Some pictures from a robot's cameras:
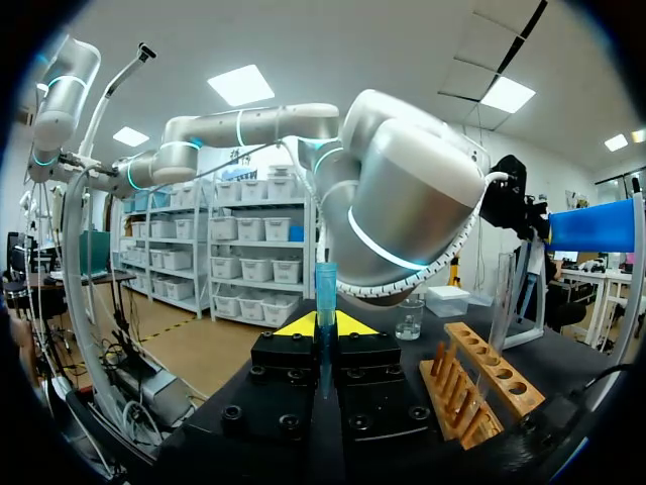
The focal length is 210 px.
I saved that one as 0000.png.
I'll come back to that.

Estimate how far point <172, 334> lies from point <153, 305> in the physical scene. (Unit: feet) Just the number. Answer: 3.7
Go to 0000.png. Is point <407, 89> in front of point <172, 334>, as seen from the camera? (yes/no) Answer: no
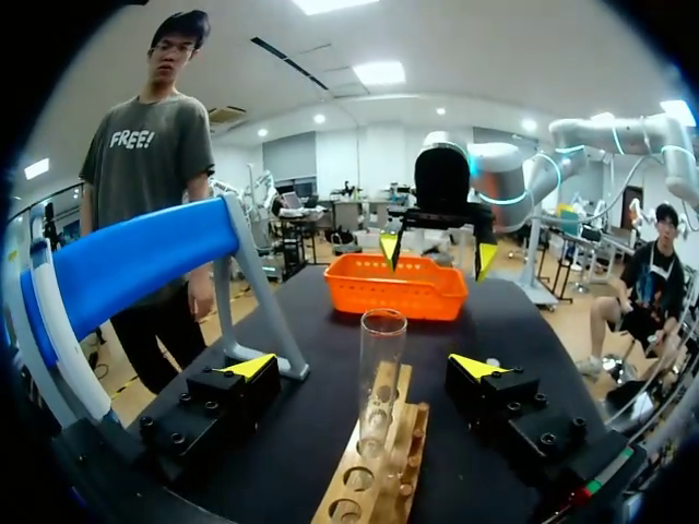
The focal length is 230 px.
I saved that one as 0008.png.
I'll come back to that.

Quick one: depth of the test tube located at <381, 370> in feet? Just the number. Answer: 0.3
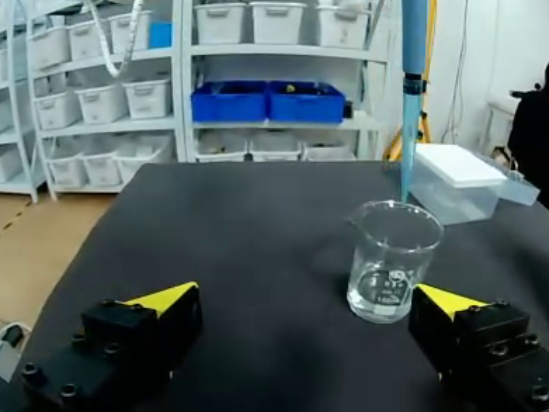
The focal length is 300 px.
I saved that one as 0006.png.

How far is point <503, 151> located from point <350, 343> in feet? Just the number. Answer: 7.5
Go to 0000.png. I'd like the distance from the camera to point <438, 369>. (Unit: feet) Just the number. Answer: 0.8
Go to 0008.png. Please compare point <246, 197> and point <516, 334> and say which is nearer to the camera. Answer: point <516, 334>
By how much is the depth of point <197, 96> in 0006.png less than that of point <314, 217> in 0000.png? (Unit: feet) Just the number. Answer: 1.6
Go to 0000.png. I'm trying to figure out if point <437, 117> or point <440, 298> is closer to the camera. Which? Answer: point <440, 298>
